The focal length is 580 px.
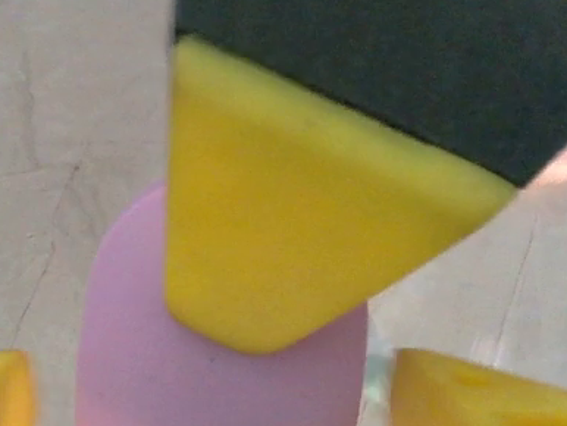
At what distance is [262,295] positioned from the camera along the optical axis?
0.069 m

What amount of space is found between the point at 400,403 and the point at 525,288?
0.188 metres

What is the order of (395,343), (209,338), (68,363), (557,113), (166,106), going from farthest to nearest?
(166,106) > (395,343) > (68,363) > (209,338) > (557,113)

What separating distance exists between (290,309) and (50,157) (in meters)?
0.200

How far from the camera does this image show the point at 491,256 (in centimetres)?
26.2

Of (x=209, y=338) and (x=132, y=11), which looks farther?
(x=132, y=11)

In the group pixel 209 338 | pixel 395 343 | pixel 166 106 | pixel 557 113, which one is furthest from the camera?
pixel 166 106

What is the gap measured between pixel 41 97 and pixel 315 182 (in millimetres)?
230

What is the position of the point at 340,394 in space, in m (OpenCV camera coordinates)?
(0.007, 0.024, 0.081)

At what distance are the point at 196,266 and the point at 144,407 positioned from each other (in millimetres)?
23

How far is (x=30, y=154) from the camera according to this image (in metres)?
0.237

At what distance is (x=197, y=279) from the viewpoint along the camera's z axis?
7.0 centimetres

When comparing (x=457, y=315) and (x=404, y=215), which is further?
(x=457, y=315)

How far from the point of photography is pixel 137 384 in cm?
7.6

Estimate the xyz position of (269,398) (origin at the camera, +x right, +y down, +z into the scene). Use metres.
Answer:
(-0.002, 0.025, 0.079)

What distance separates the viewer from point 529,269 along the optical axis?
0.863 ft

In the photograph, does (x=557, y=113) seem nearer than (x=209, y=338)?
Yes

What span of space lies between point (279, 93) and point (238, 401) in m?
0.045

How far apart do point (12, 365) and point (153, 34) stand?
221 mm

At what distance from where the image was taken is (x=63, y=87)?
25.3 cm

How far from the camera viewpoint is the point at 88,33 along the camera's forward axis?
0.267 meters

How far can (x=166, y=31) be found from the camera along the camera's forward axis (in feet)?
0.907

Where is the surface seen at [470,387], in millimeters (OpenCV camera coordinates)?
(24, 22, 80)
